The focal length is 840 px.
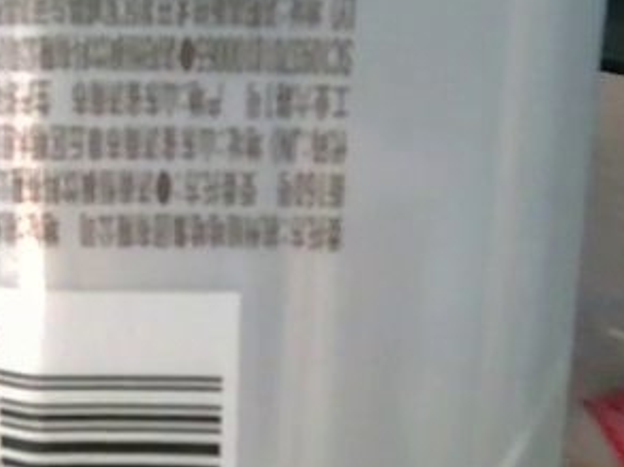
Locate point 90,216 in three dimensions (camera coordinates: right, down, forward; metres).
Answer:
(-0.016, -0.001, 0.059)

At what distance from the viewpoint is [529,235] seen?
0.067 metres

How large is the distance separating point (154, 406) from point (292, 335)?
0.038ft

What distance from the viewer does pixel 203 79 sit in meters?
0.060

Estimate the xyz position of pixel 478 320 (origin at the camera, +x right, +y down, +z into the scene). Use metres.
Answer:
(0.013, 0.007, 0.067)

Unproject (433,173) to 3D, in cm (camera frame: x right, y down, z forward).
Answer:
(0.9, -0.4, 6.4)

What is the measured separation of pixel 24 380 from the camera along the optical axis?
0.197 ft

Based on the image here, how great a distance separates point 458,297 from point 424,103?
0.049 feet

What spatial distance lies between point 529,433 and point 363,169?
26 millimetres

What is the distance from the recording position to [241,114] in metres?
0.060

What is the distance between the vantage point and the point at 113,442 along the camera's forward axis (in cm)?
6.0

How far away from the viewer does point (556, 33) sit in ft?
0.217

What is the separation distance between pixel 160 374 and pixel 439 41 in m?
0.032

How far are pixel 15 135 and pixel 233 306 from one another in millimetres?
20

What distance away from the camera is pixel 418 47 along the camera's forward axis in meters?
0.063

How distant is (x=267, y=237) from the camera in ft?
0.202

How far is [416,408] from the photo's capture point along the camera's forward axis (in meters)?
0.066
